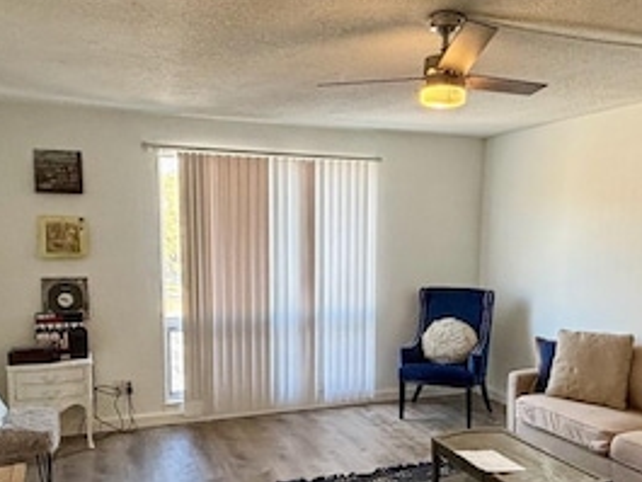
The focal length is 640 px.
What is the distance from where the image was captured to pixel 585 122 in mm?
4774

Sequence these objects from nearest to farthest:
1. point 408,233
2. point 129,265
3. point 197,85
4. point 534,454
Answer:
1. point 534,454
2. point 197,85
3. point 129,265
4. point 408,233

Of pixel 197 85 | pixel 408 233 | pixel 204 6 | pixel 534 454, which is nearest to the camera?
pixel 204 6

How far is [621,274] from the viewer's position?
4389 mm

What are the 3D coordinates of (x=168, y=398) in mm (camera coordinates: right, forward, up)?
(-1194, 4913, -1260)

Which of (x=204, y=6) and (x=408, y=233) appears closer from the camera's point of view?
(x=204, y=6)

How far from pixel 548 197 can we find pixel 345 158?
5.46ft

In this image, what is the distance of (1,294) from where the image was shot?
4.46 metres

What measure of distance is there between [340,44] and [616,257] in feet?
8.66

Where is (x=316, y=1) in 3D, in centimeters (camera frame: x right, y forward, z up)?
(-1, 248, 87)

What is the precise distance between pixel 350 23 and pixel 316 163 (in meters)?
2.56

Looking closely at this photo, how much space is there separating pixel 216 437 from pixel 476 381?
202 centimetres

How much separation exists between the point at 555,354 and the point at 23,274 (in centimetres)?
370

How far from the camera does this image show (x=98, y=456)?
4179mm

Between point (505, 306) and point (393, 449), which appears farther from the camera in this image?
point (505, 306)

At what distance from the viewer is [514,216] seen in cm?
550

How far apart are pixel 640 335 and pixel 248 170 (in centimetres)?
307

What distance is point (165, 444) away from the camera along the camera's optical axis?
4415 millimetres

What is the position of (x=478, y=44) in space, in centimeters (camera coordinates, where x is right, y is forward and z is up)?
(59, 247, 72)

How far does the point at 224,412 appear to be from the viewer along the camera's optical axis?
5.02m

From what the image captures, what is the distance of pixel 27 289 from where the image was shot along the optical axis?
4526mm

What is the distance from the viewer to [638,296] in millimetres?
4237
